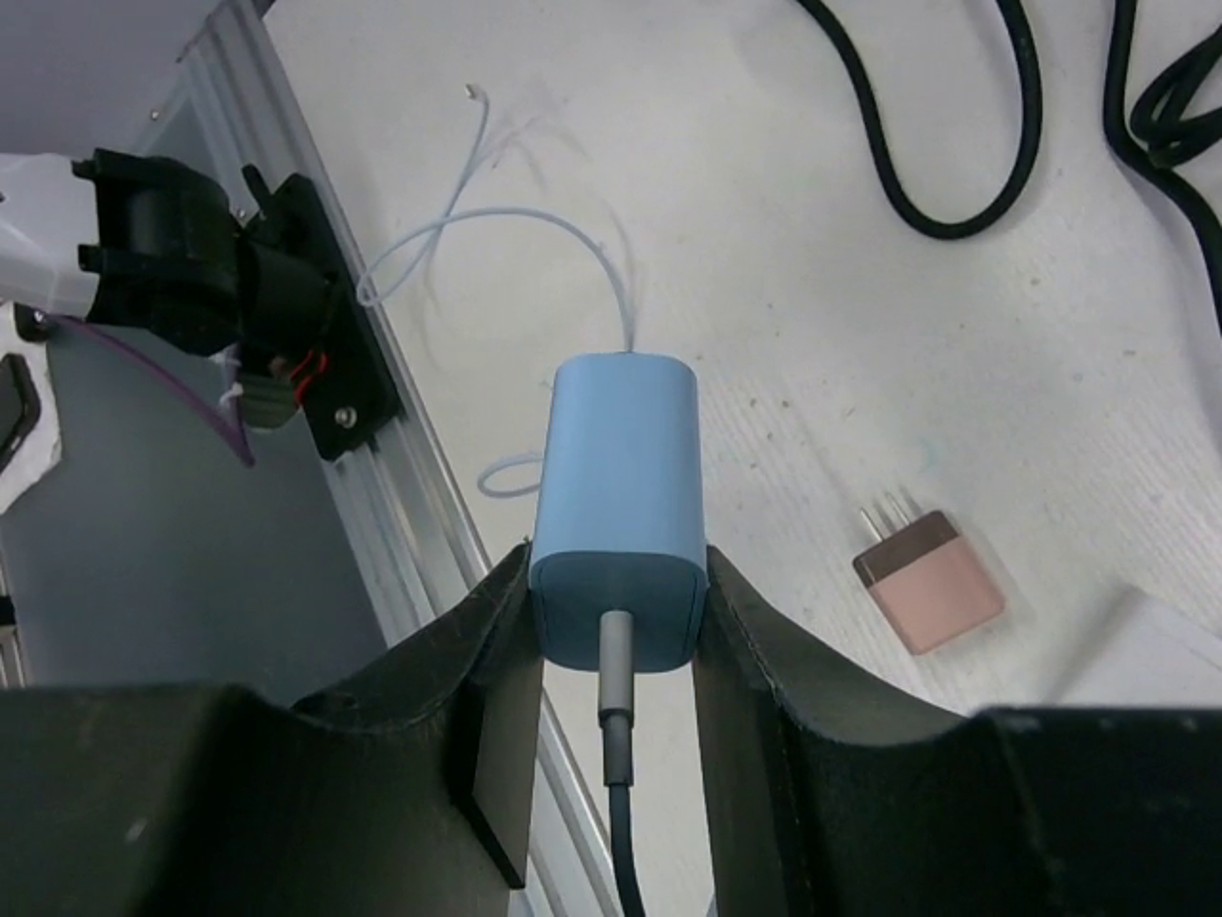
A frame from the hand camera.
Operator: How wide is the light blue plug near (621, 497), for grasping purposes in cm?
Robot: 2.8 centimetres
